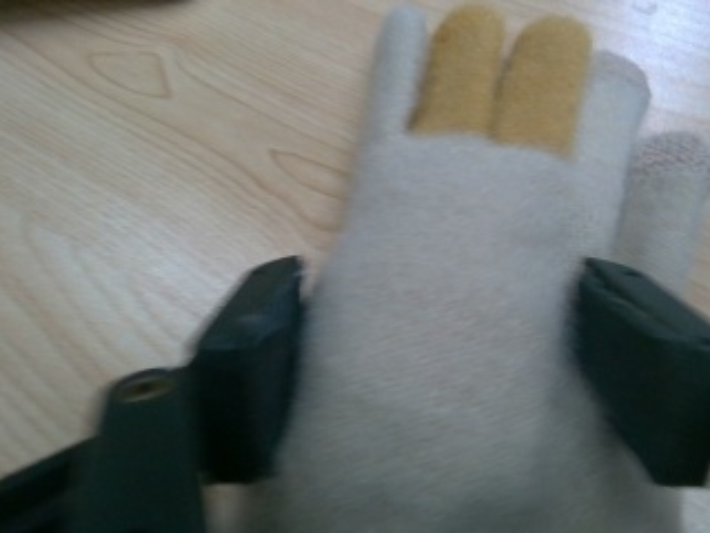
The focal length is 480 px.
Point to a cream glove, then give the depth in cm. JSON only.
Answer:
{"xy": [451, 367], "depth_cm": 8.1}

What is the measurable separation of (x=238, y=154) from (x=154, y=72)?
0.043m

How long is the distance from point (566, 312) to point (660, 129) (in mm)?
77

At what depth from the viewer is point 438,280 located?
0.291 feet

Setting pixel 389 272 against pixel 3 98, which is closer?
pixel 389 272

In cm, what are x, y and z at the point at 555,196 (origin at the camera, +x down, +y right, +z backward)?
(-1.5, 4.2, -9.7)

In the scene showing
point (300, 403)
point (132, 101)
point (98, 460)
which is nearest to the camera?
point (98, 460)

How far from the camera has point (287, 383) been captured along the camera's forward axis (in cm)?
8.2

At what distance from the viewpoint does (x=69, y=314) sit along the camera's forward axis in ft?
0.388

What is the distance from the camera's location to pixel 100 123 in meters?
0.143

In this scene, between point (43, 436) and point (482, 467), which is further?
point (43, 436)

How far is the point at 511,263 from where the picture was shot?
90 mm

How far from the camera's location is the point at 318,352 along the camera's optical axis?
0.086 m

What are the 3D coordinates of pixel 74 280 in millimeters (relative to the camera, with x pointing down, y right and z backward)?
(3, -67, -122)

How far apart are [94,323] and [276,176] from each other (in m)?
0.056

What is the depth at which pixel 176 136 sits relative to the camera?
0.455 ft

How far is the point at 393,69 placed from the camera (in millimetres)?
124

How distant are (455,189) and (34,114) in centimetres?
12.5
